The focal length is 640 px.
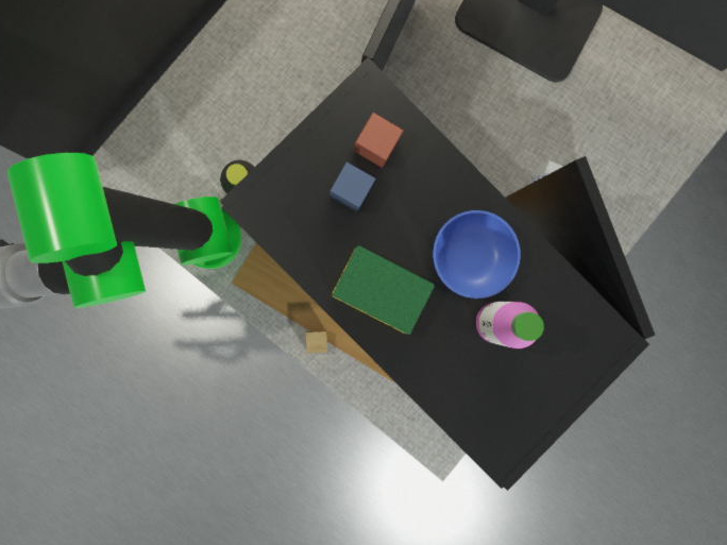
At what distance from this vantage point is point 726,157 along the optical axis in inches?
76.53

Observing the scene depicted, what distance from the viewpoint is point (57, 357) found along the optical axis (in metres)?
1.761

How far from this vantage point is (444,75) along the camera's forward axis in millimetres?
1097

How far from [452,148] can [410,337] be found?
0.772 feet

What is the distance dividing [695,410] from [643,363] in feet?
0.688

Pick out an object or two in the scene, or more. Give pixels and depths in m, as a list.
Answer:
- cube [316,341]: 1.027 m
- bowl [476,254]: 0.772 m

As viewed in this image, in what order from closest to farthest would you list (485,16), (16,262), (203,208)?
(16,262) → (203,208) → (485,16)

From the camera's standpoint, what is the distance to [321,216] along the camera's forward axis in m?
0.763

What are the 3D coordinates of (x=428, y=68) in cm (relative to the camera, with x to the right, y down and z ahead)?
(11.1, -34.8, 109.5)

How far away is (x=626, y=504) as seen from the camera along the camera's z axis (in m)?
1.875

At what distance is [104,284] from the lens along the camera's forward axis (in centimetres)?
66.1

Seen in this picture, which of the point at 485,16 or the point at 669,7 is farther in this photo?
the point at 485,16

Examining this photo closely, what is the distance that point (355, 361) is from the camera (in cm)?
106.4

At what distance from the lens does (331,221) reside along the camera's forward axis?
2.506 ft

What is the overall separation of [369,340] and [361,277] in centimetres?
8.3

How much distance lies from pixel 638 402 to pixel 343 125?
1.505 m

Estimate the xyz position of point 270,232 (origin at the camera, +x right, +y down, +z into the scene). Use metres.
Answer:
(-0.111, -0.048, 0.758)
